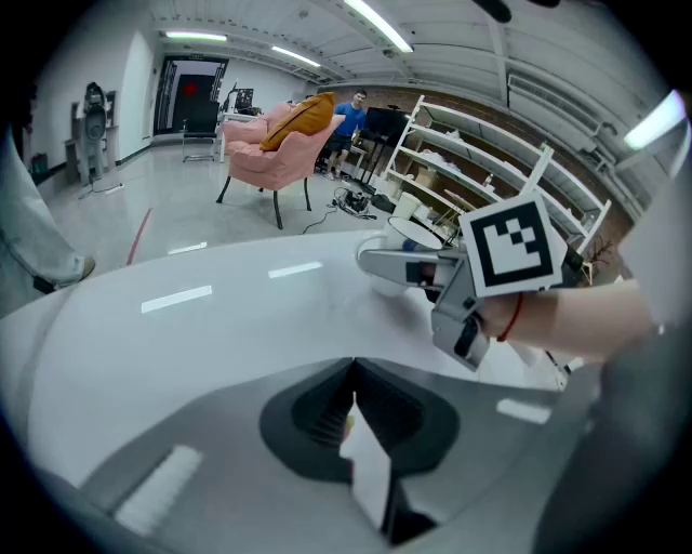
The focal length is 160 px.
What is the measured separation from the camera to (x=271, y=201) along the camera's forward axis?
1286 mm

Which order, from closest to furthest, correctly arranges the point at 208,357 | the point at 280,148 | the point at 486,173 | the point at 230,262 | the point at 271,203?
the point at 208,357, the point at 230,262, the point at 280,148, the point at 271,203, the point at 486,173

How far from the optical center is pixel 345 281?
0.732 ft

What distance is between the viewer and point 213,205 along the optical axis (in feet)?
3.13

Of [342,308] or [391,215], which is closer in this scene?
[342,308]

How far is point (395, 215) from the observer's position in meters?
2.36

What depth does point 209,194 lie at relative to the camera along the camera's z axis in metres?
1.04

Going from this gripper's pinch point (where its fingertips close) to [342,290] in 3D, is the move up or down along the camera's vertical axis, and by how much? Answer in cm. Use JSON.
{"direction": "up", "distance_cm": 3.4}

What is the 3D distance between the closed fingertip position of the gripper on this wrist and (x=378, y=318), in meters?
0.09

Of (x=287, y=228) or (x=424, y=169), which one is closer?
(x=287, y=228)

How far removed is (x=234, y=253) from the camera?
0.592 feet

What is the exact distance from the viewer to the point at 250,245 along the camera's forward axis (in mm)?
202

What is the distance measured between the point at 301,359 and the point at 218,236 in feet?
3.24

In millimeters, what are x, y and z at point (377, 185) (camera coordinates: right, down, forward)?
(525, -1740, 2902)

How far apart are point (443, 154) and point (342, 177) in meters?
2.08

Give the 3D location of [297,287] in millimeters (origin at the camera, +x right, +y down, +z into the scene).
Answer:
(-62, 14, 185)

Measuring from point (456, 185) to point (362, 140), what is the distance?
7.579 feet

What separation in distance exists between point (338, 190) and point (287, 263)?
2475 millimetres

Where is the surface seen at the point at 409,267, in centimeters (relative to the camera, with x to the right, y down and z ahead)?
(5.6, -0.7, 15.2)

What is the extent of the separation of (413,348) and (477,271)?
122 mm

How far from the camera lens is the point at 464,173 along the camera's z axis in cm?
208.0

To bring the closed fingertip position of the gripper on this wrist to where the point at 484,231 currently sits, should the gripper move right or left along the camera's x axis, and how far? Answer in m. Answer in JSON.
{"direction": "right", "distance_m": 0.090}

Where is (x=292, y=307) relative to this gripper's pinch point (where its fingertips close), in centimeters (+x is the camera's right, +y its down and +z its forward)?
(-6.9, -1.9, 5.3)

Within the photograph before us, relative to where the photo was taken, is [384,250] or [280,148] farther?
[280,148]

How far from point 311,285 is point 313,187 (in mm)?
2216

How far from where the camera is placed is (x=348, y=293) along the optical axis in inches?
8.26

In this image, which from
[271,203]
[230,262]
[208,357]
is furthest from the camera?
[271,203]
